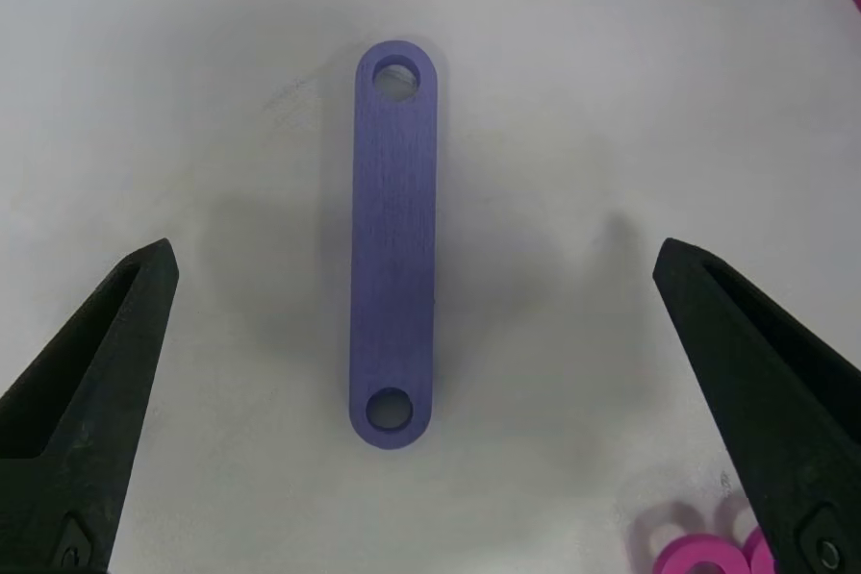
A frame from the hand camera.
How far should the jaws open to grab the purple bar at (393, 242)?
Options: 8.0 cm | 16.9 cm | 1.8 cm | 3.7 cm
1.8 cm

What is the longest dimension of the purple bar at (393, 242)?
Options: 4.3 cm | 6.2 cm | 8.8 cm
8.8 cm

